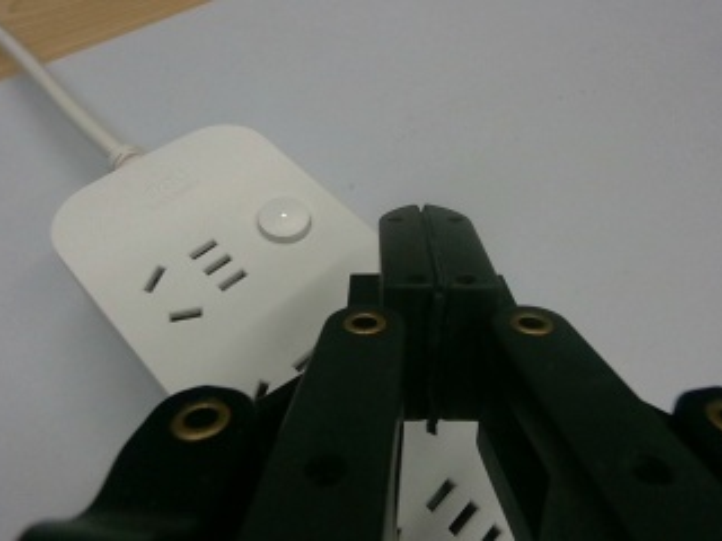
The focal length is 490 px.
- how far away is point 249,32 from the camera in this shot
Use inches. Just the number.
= 9.6
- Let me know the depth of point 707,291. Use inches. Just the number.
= 6.8
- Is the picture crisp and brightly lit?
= No, it is a little soft and grainy, with rather dim, even lighting.
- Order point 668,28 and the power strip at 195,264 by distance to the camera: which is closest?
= power strip at 195,264
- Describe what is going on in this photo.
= A black gripper with its fingers closed is held over a white power strip lying on a pale grey surface. The strip's cord runs off toward the upper left, where a bit of wood-coloured surface shows in the corner.
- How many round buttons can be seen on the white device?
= One round button
